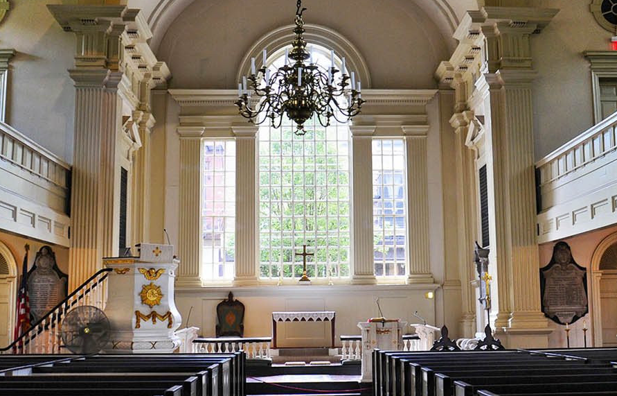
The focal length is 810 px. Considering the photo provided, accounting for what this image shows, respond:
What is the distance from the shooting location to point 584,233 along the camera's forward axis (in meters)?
11.2

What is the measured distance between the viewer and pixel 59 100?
13.6 metres

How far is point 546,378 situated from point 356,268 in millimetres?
11603

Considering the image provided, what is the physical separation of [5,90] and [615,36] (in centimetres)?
1045

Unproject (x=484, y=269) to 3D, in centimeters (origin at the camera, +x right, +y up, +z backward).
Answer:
(315, -128, -1455)

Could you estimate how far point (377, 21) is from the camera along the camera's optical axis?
17711 millimetres

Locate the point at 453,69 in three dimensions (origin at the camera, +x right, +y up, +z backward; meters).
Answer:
(2.96, 2.62, -16.58)

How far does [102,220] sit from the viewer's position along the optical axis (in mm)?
12977

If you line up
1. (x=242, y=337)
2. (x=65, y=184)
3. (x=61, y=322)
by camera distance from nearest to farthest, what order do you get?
(x=61, y=322)
(x=65, y=184)
(x=242, y=337)

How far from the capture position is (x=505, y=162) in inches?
530

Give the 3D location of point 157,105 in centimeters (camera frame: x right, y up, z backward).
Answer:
(-320, 197, -1724)

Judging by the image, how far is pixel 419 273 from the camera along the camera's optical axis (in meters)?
17.0

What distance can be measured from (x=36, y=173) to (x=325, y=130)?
7769 mm

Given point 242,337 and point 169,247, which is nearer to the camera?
point 169,247

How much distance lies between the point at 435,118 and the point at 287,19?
3862 mm

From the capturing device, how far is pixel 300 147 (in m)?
17.9

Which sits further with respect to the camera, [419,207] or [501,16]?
[419,207]

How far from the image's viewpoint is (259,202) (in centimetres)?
1753

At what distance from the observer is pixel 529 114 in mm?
13412

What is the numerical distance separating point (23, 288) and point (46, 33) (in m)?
4.51

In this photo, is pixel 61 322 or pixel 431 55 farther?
pixel 431 55

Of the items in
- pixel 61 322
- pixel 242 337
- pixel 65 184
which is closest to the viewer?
pixel 61 322

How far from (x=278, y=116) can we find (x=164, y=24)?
3.08 meters
